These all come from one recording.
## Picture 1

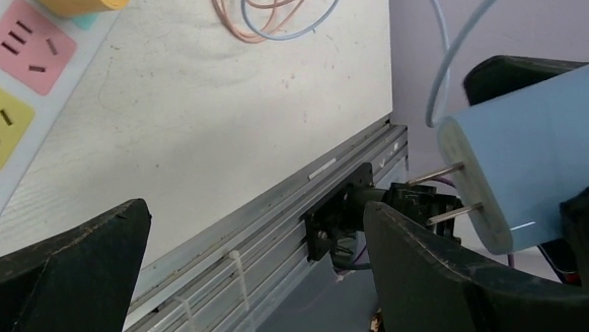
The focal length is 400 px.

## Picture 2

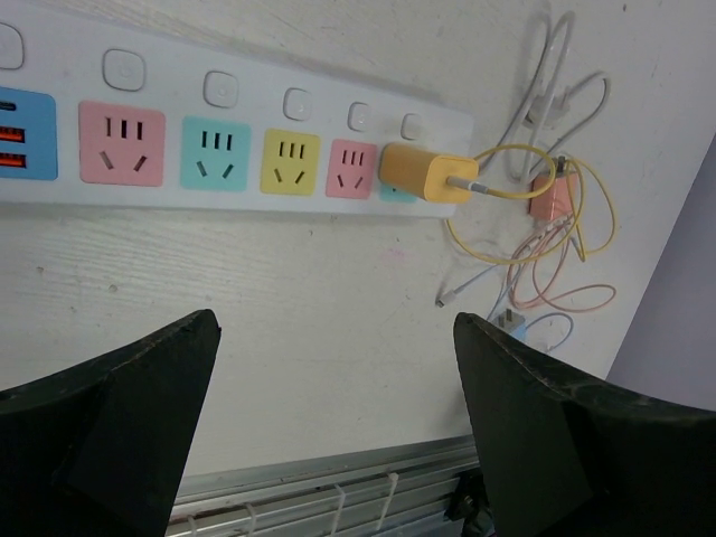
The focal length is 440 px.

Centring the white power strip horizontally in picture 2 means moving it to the right.
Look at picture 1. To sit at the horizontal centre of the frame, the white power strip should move right.
